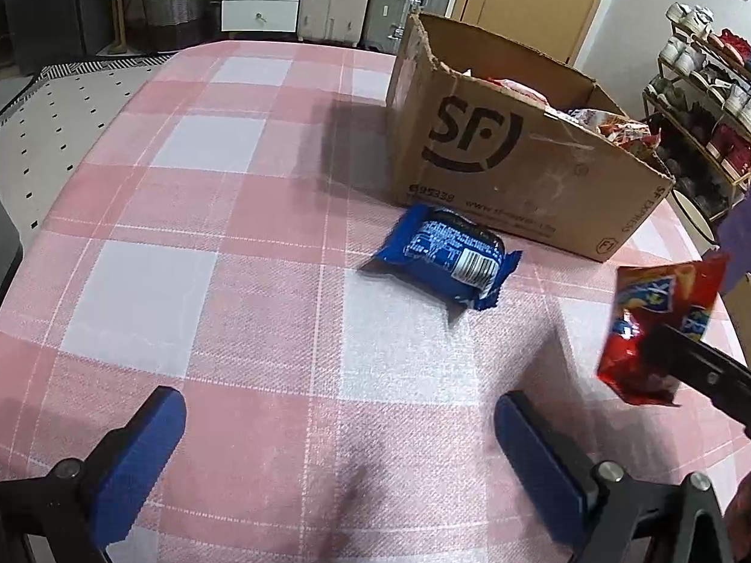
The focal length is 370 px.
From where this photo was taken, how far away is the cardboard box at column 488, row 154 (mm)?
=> About 237 mm.
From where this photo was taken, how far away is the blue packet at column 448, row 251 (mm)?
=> About 232 mm.
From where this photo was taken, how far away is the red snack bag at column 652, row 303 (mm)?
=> About 158 mm.
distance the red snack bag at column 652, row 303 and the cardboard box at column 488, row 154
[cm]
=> About 15.0 cm.
